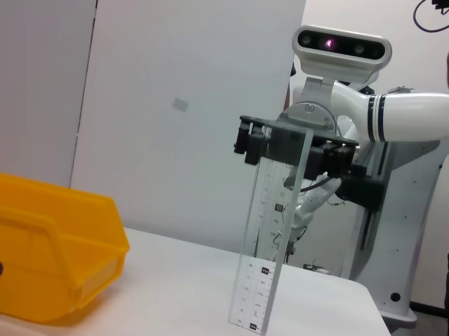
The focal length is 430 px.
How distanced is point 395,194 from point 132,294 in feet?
5.42

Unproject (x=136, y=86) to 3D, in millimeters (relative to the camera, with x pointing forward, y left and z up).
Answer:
(865, 169, 169)

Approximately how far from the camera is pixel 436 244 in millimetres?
2652

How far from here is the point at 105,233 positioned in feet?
1.85

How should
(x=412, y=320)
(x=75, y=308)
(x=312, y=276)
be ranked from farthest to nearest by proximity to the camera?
1. (x=412, y=320)
2. (x=312, y=276)
3. (x=75, y=308)

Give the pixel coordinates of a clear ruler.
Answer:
(275,231)

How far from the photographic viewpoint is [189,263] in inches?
28.68

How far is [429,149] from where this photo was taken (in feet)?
6.22

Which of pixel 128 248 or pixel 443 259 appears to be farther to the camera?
pixel 443 259

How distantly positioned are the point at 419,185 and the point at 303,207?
0.52 m

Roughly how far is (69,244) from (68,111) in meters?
0.35

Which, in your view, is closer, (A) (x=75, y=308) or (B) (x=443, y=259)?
(A) (x=75, y=308)

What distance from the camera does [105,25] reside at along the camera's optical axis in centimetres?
86.1

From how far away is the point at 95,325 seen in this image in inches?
18.93

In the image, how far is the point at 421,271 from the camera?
267.6 cm

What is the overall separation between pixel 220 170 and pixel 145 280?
0.30 m

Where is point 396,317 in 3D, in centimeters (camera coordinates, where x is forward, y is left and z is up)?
(196.9, -80.3, -67.7)

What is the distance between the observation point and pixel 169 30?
0.85 meters
